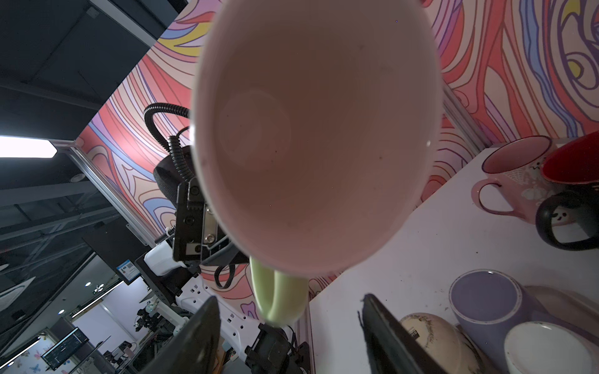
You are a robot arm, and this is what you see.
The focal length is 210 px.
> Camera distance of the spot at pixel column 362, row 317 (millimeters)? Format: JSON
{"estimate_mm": 92}
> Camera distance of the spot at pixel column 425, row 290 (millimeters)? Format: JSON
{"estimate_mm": 421}
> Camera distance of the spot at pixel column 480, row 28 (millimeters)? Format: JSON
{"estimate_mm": 480}
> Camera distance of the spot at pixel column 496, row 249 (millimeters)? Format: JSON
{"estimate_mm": 379}
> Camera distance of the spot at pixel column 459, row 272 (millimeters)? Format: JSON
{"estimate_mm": 395}
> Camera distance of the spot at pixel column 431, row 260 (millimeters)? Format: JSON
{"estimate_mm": 461}
